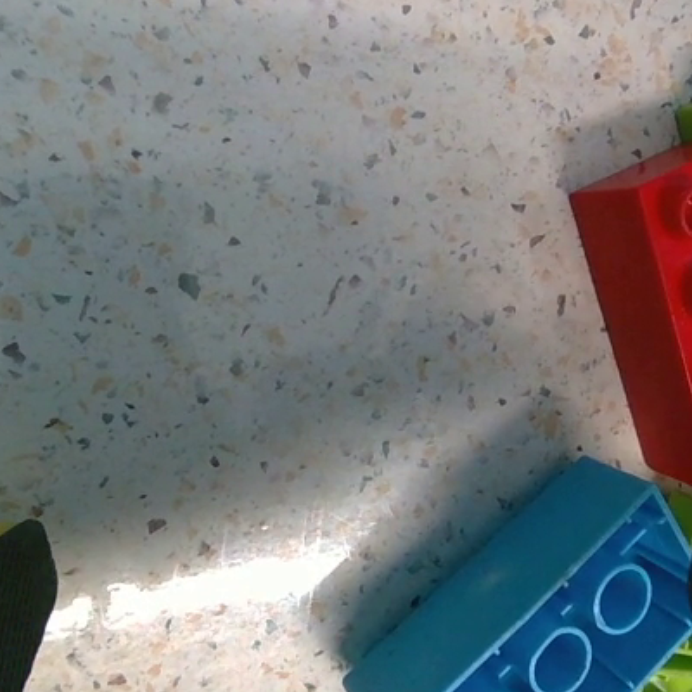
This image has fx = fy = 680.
Question: how far left right up down to get on the blue brick near [537, 627]
Answer: Move 29 mm right and 30 mm down.

Question: How far to go forward till I'm level with the blue brick near [537, 627]?
Answer: Close to 13 mm.

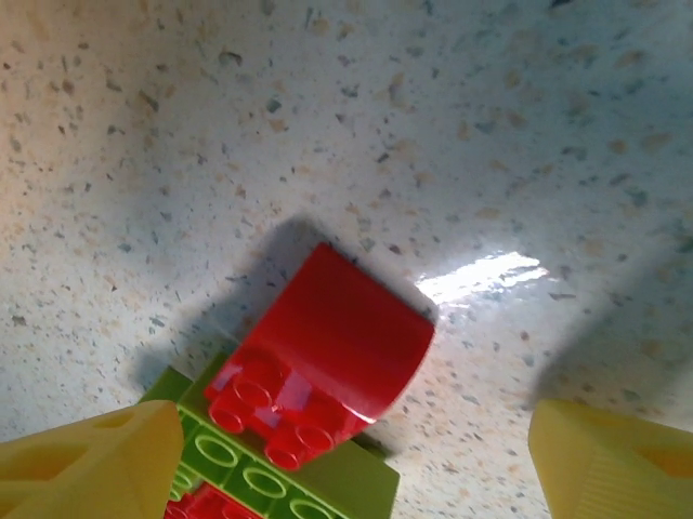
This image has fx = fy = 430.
Question: how far left right up down to get on the curved red brick near [335, 335]
Answer: Move 4 mm left and 21 mm up.

Question: How far to go forward till I'm level with the lime green brick near [271, 476]?
Answer: Close to 7 mm.

